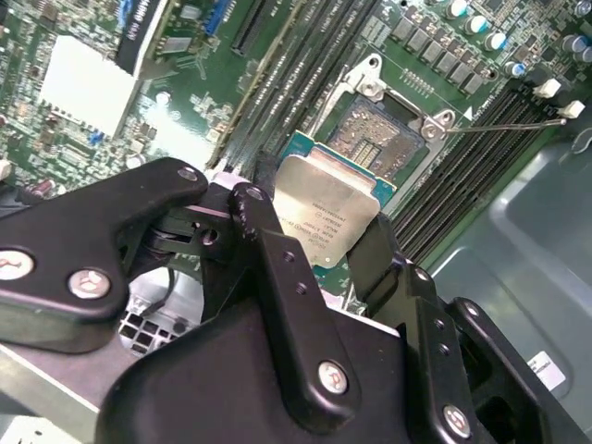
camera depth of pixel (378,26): 0.202 m
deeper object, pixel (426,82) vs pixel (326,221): pixel (426,82)
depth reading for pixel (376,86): 0.211 m
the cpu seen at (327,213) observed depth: 0.142 m
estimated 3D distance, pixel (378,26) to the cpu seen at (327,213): 0.126 m
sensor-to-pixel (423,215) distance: 0.250 m
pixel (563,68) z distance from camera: 0.211 m
